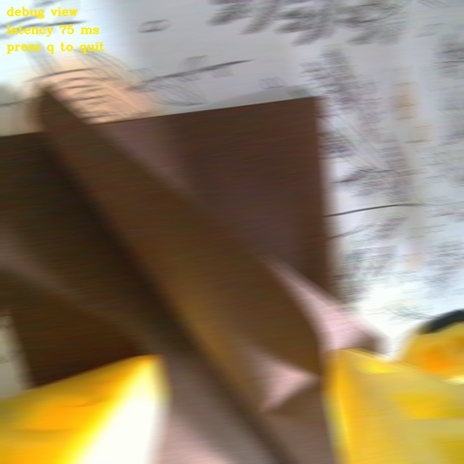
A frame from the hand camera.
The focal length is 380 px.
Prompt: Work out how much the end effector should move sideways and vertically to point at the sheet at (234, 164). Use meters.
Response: 0.003 m to the left; 0.045 m up.

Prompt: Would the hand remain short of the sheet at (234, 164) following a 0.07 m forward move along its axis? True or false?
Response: False.

